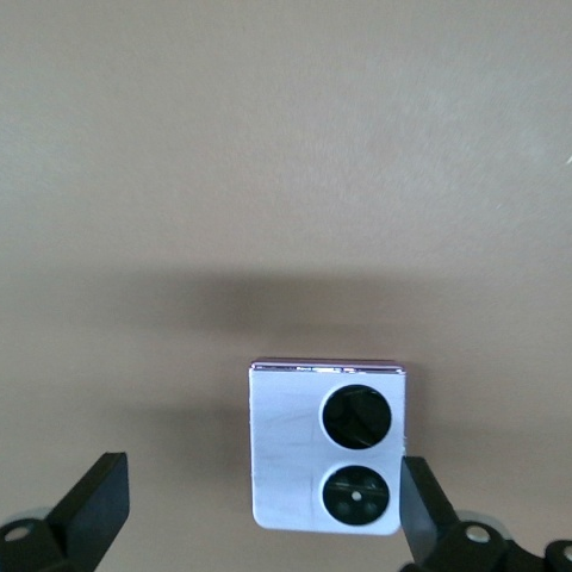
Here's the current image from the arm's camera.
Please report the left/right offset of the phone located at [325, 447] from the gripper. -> About 2.5 centimeters to the right, I think.
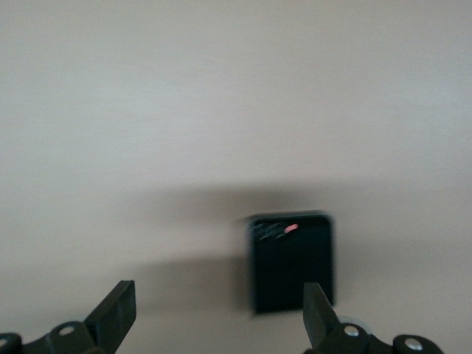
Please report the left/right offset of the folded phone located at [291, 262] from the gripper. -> About 5.0 centimeters to the right, I think.
